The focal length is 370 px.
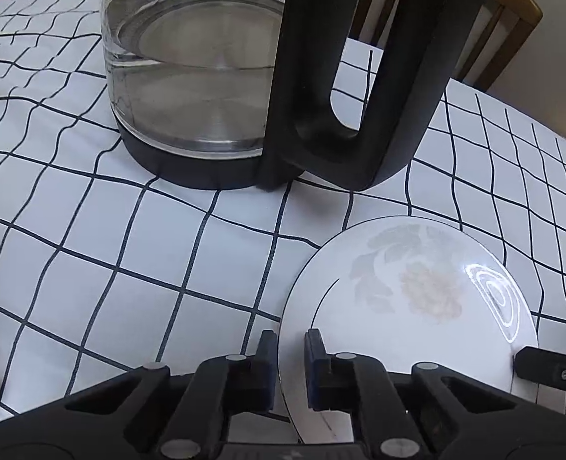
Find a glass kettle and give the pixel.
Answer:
[245,67]

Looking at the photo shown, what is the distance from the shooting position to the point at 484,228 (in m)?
0.238

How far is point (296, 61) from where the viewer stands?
0.135 m

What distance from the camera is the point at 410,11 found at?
88mm

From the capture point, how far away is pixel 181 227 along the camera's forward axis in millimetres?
197

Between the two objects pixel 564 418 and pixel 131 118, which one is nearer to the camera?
pixel 564 418

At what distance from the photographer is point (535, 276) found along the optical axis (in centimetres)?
22.8

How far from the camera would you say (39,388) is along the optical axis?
0.143 m

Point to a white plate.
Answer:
[415,296]

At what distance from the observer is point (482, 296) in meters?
0.199

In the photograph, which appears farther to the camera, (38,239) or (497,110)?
(497,110)

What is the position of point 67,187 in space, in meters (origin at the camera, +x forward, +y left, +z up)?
(0.196, 0.129, 0.027)

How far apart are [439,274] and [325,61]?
0.134 meters

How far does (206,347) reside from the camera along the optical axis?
0.170 m

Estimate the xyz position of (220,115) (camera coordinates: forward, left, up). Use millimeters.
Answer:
(174, 30, 56)

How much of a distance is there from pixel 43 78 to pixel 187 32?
183 mm

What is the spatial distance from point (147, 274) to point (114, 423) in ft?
0.412

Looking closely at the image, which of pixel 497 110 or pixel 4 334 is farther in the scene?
pixel 497 110

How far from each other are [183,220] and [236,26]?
0.106 meters
